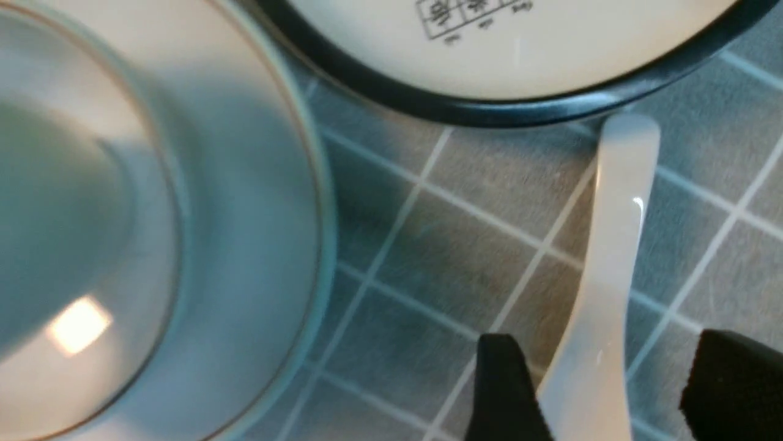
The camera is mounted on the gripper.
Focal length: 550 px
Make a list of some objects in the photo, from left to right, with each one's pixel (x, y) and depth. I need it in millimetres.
- white plate: [89, 252], 196 mm
- white plate: [254, 188], 184 mm
- white plate with black rim: [481, 63], 175 mm
- white plate: [485, 49], 175 mm
- white spoon: [582, 396], 194 mm

